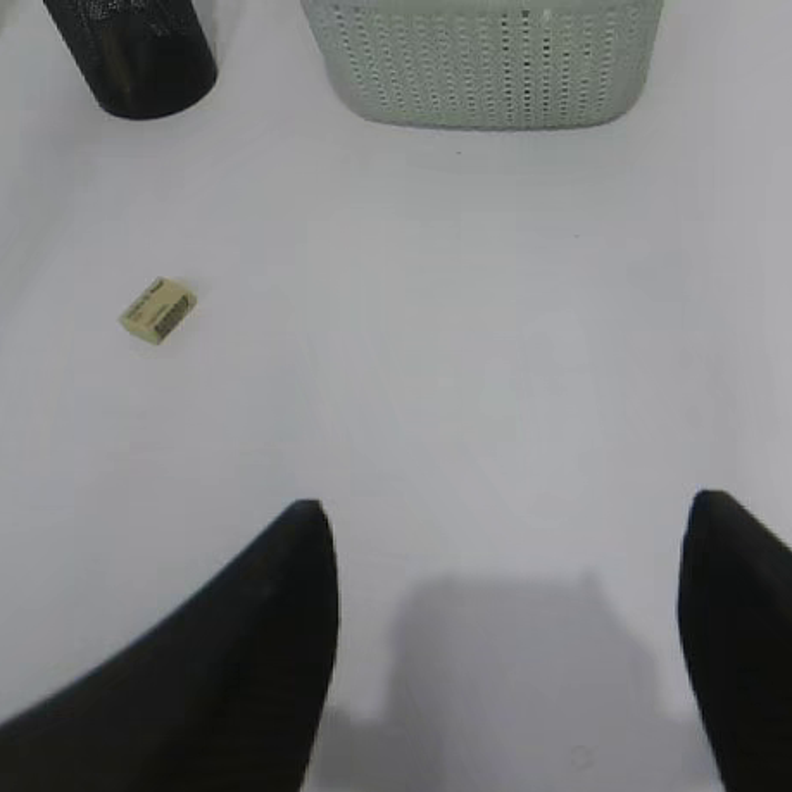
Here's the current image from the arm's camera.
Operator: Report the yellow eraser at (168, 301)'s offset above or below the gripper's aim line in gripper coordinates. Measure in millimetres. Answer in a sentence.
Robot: In the gripper frame, the vertical correction needed to align with the yellow eraser at (168, 301) is 68 mm down.
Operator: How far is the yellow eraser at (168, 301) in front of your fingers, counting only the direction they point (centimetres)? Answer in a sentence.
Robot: The fingertips would come level with the yellow eraser at (168, 301) after a forward move of 31.5 cm.
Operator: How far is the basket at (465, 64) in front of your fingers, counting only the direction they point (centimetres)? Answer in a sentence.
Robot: The fingertips would come level with the basket at (465, 64) after a forward move of 41.0 cm.
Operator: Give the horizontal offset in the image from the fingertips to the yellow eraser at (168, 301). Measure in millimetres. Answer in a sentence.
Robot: The TCP must translate sideways to align with the yellow eraser at (168, 301), by 168 mm left.
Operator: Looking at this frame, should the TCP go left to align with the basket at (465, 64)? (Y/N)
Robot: Y
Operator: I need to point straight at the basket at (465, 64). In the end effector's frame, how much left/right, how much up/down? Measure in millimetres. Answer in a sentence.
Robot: To line the gripper up with the basket at (465, 64) in its own frame, it should move 18 mm left and 38 mm up.
